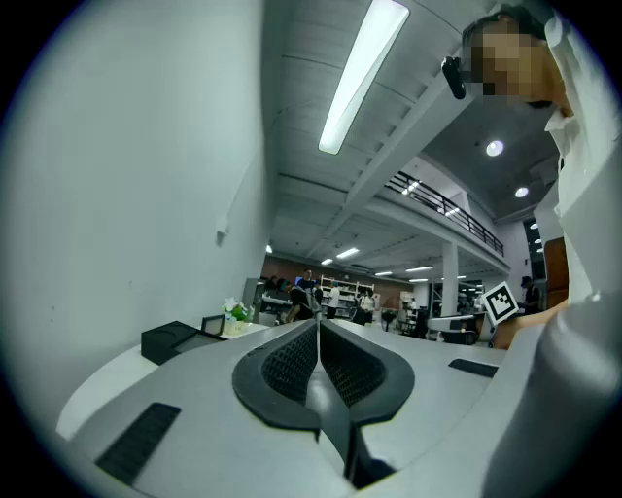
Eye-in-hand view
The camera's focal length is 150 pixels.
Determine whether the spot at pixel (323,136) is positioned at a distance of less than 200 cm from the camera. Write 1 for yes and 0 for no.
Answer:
1
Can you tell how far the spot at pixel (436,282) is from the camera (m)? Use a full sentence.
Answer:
The spot at pixel (436,282) lies at roughly 3.528 m from the camera.
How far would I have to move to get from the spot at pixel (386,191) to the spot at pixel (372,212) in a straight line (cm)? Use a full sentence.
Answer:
Measured point to point, the spot at pixel (386,191) and the spot at pixel (372,212) are 43.7 cm apart.
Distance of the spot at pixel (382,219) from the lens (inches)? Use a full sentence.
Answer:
The spot at pixel (382,219) sits 93.3 in from the camera.
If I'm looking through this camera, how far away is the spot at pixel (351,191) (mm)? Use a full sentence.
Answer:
From the lens, the spot at pixel (351,191) is about 2064 mm away.
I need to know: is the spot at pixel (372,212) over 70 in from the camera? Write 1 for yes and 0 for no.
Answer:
1
